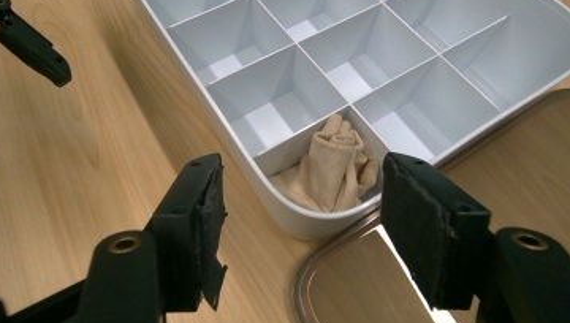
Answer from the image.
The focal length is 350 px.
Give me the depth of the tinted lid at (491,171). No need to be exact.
265 mm

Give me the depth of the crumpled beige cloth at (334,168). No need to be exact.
211 mm

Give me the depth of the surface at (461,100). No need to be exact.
247 mm

